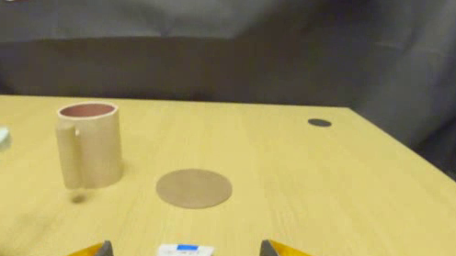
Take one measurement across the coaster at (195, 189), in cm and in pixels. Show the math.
Physical size ≈ 9.4 cm
Opposite edges: (156, 188), (232, 188)
Apparent size = 232 - 156 = 76 px
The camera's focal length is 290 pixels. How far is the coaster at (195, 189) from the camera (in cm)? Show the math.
Distance = focal length * physical size / apparent size = 290 * 9.4 / 76 = 35.9 cm
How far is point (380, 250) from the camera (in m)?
0.218
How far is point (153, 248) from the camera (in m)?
0.248
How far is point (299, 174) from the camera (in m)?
0.387
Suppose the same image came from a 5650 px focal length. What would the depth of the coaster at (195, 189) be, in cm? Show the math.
Distance = focal length * physical size / apparent size = 5650 * 9.4 / 76 = 698.8 cm
